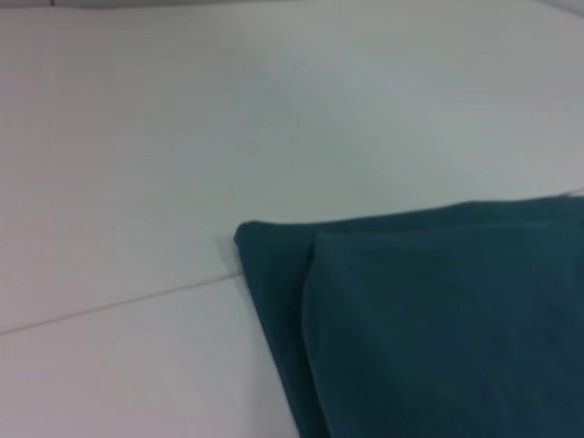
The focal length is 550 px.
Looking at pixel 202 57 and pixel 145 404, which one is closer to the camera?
pixel 145 404

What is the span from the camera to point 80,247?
1.132ft

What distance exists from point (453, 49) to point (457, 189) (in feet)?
1.141

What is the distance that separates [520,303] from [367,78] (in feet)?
1.161

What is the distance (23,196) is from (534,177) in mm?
385

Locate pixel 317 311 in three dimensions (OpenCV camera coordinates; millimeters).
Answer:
(17, 49, 307)

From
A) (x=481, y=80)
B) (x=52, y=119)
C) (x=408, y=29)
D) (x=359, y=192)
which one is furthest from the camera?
(x=408, y=29)

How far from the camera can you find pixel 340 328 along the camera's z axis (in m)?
0.297

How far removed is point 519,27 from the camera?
2.633 ft

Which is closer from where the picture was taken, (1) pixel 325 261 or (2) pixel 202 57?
(1) pixel 325 261

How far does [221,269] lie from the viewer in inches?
13.16

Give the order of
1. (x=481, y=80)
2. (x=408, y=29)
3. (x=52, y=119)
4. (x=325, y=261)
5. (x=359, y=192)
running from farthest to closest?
(x=408, y=29)
(x=481, y=80)
(x=52, y=119)
(x=359, y=192)
(x=325, y=261)

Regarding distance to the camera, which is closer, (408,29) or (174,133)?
(174,133)

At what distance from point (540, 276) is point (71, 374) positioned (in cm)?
27.3

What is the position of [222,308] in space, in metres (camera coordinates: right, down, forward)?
(-0.035, 0.048, 0.307)

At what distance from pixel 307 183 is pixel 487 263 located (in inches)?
5.55

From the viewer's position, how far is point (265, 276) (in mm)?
329

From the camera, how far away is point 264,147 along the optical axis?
1.517 ft

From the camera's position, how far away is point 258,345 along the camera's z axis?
11.35 inches

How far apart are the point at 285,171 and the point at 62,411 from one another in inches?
9.54

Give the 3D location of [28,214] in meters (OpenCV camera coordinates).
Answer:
(-0.169, -0.005, 0.369)

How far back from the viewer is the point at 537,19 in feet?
2.774

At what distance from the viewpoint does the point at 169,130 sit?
18.83 inches
